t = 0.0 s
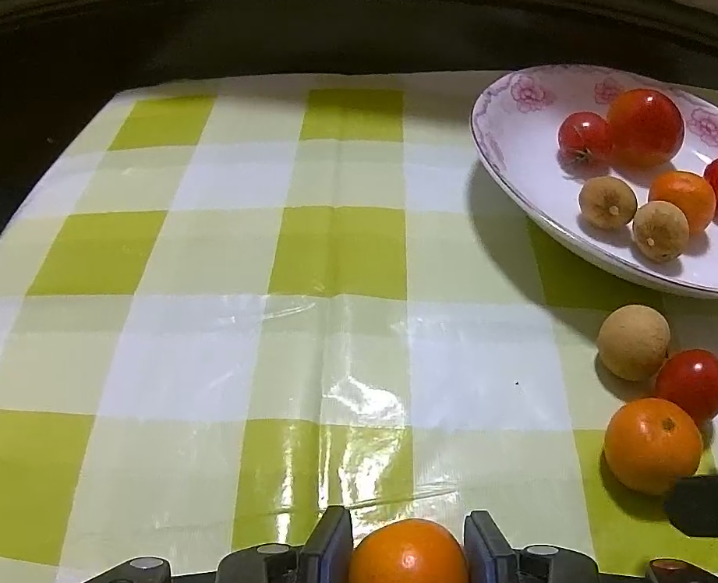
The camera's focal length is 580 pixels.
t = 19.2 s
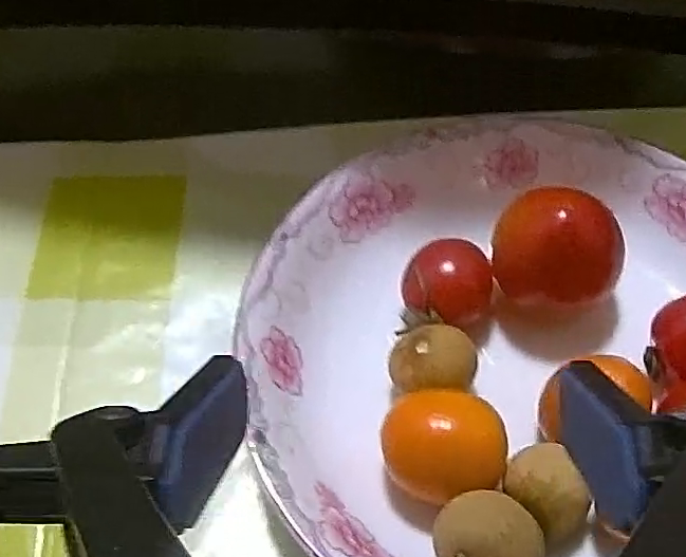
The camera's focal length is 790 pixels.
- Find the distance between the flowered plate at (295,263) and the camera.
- I'd say 9.5 inches.
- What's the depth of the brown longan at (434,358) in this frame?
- Roughly 8.7 inches from the viewpoint.
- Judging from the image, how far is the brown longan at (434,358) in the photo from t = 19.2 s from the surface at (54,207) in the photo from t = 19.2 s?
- Somewhere around 6.3 inches.
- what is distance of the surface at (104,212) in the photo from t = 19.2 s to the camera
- 11.3 inches, roughly.
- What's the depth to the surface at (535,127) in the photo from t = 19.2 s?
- Around 10.6 inches.
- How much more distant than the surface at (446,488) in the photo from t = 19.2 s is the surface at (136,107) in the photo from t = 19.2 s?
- 4.6 inches farther.
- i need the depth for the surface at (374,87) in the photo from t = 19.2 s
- Close to 11.6 inches.
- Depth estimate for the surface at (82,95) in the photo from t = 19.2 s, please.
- It's roughly 12.4 inches from the lens.
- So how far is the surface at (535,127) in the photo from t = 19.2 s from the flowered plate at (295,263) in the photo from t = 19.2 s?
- Just about 3.9 inches.
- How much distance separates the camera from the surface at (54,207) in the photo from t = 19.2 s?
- Around 11.4 inches.
